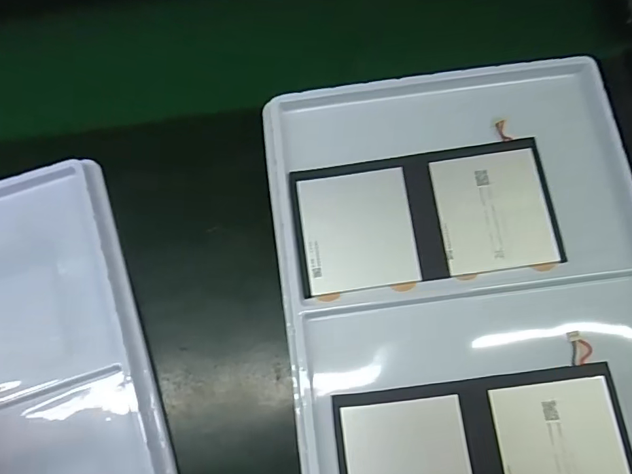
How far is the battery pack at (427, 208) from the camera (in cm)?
33.0
